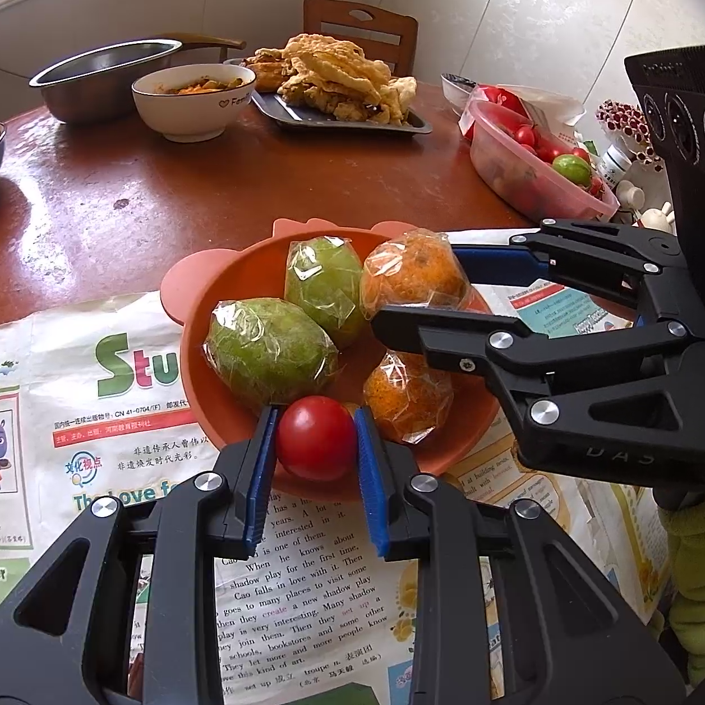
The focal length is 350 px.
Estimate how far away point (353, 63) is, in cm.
28.5
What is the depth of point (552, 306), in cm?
22.8
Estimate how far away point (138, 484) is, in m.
0.117
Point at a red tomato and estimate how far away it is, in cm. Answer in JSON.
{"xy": [316, 438], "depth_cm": 10.4}
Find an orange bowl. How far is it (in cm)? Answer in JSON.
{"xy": [221, 391], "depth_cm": 12.9}
